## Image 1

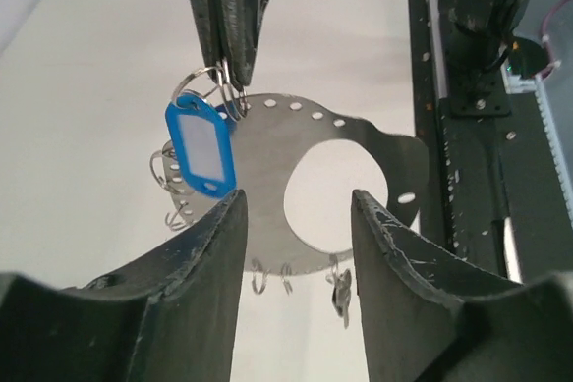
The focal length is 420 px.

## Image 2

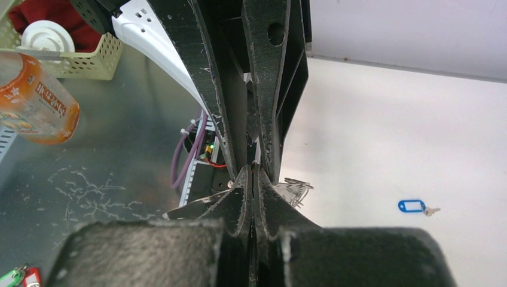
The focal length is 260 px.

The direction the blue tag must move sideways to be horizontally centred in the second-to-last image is right.
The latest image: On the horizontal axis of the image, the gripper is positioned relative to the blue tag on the left.
